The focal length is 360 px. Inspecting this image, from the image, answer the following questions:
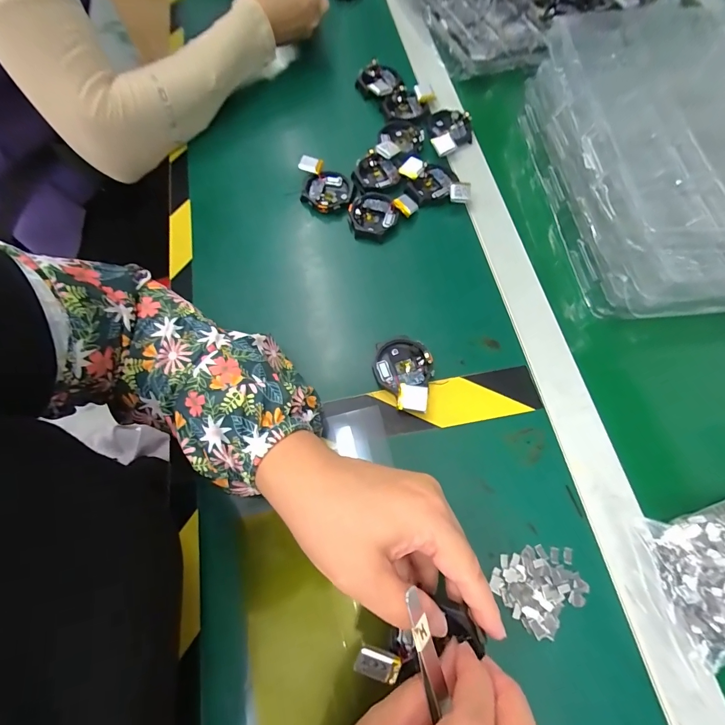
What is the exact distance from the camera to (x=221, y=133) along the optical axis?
43.6 centimetres

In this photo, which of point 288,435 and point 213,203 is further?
point 213,203

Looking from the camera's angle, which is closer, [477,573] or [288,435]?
[477,573]

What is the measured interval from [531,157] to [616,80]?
0.097m

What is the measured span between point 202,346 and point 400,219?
0.792 ft

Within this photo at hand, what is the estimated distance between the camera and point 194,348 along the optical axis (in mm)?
235

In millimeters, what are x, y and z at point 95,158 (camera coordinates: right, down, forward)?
(-281, -215, 381)

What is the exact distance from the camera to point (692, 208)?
31.0 cm

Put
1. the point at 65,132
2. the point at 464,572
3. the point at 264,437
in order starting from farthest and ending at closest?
the point at 65,132 > the point at 264,437 > the point at 464,572

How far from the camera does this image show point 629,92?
14.58 inches

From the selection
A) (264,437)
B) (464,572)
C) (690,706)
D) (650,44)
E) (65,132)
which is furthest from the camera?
(650,44)

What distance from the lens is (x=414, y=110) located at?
0.440m

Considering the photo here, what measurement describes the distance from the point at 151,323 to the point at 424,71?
0.529 m

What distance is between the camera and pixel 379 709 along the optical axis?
17.6 centimetres

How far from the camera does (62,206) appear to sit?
53.3 centimetres

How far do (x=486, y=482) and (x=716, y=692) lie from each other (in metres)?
0.180

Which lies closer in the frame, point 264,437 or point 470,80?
point 264,437

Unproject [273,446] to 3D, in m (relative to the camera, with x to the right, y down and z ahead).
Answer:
(-0.049, 0.047, 0.202)

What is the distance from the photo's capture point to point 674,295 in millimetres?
295

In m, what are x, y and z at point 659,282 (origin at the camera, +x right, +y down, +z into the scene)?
(0.238, -0.064, 0.290)

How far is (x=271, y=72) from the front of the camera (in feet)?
1.661

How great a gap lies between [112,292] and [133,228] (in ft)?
1.355

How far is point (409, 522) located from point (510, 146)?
52.1cm
